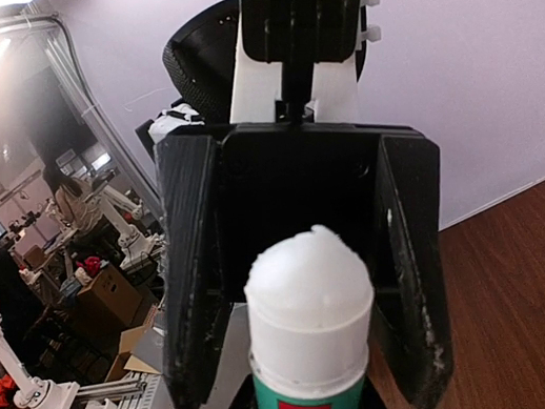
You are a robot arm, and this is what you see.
<question>Please compute the straight-line distance between the spot at pixel 120,250 and the spot at pixel 220,48. Answer in centimetres.</question>
<answer>329.7 cm</answer>
<question>Is it the spot at pixel 516,12 or the spot at pixel 120,250 that's closer to the camera?</question>
<answer>the spot at pixel 516,12</answer>
<question>Find the depth of the spot at pixel 98,263. Answer in centimetres.</question>
<answer>282.1 cm</answer>
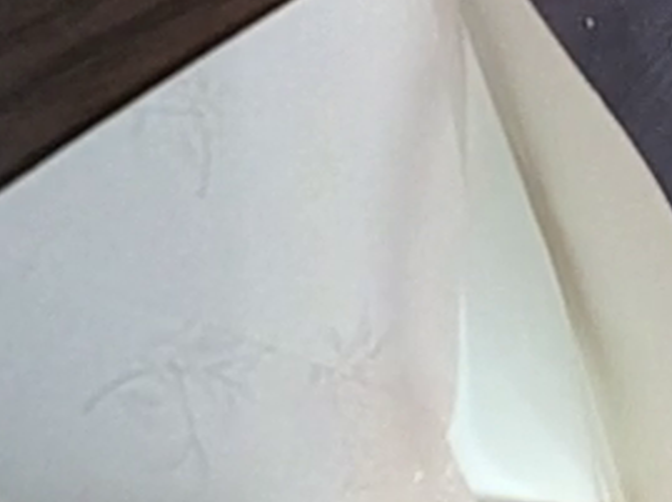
<question>Please compute the straight-line distance between the spot at pixel 345,53 and the spot at pixel 53,403. Answer in centimetres.</question>
<answer>6.9 cm</answer>
<question>Is it the spot at pixel 73,350 or the spot at pixel 398,88 that's closer to the camera?</question>
<answer>the spot at pixel 73,350</answer>
<question>Find the depth of the spot at pixel 53,403. Answer in centimetres.</question>
<answer>9.1 cm</answer>
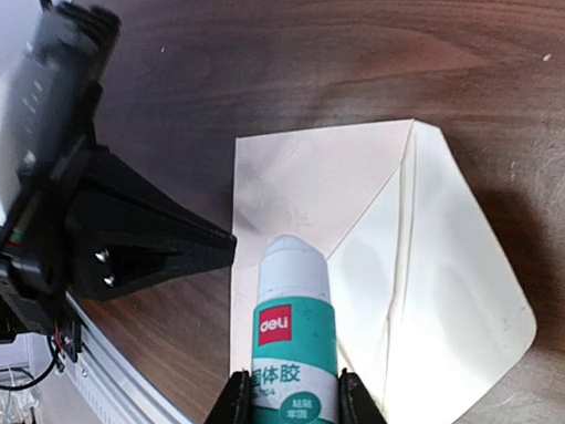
<question>Please compute the straight-line distance between the spot at pixel 469,213 and the spot at pixel 369,33. Answer in centimetres.</question>
<answer>10.1 cm</answer>
<question>Is it the spot at pixel 369,33 or the spot at pixel 285,395 that's closer to the camera?</question>
<answer>the spot at pixel 285,395</answer>
<question>Find the depth of the spot at pixel 24,144. Answer in centimetres.</question>
<answer>11.1 cm</answer>
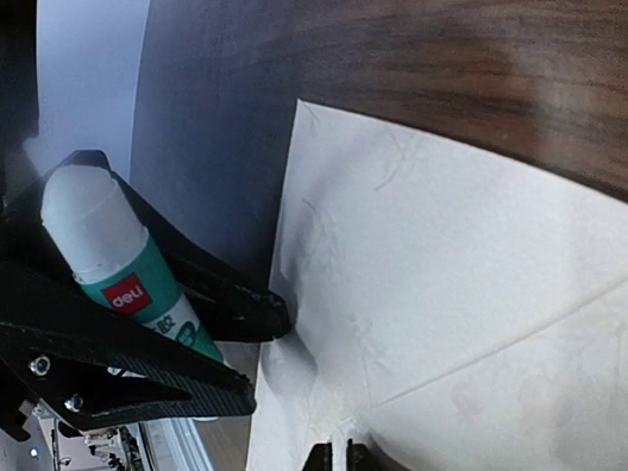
<question>Please compute the straight-line distance between the spot at pixel 341,395 and the spot at pixel 54,435. Answer in centimetres.</question>
<answer>482.0 cm</answer>
<question>Is it the spot at pixel 123,199 or the spot at pixel 62,71 that's closer to the camera?</question>
<answer>the spot at pixel 123,199</answer>
<question>Find the depth of the spot at pixel 397,39. Answer in centimetres.</question>
<answer>7.7 cm</answer>
